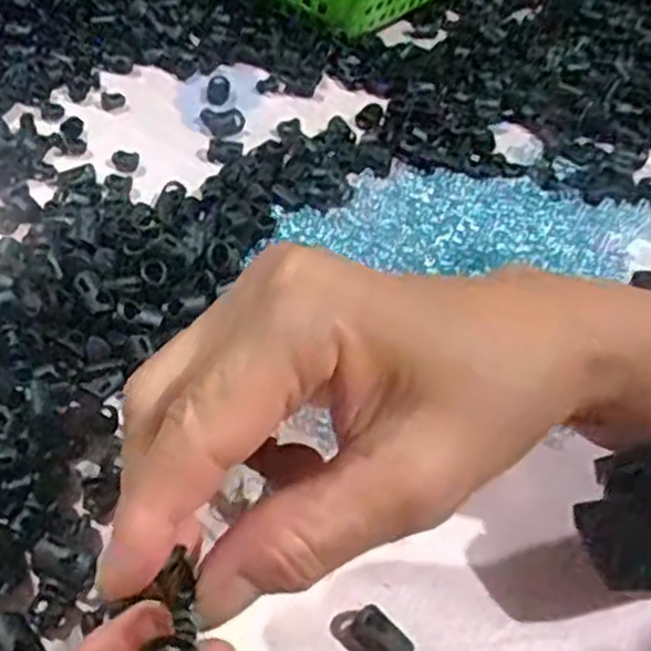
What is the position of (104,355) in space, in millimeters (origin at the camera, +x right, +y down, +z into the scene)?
(-90, 12, 314)

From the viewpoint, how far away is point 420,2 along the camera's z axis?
23.29 inches

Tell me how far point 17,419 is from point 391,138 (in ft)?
0.936

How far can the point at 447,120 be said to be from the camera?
1.641 feet

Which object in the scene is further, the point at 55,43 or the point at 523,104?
the point at 523,104

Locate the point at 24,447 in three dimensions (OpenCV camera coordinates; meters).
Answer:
(-0.108, 0.044, 0.274)

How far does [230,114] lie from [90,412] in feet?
0.765

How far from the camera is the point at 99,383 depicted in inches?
12.19

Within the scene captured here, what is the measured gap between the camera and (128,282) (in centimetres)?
32.9

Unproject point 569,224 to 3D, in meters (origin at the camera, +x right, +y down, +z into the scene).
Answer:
(0.125, -0.054, 0.447)

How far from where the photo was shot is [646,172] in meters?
0.510

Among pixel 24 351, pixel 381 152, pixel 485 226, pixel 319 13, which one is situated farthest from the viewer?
pixel 319 13

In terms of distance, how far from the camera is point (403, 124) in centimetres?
48.8

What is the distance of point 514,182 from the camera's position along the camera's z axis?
0.458 meters

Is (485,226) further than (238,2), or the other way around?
(238,2)

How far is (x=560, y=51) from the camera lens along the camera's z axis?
0.591 meters

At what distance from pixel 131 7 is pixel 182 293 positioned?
279 mm

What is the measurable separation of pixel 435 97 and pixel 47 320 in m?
0.314

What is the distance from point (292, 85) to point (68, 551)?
34.5 cm

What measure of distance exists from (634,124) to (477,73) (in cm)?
10.2

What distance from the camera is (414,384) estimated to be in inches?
7.77

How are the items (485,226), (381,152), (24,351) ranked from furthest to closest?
(381,152)
(485,226)
(24,351)

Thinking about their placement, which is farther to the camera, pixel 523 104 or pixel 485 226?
pixel 523 104
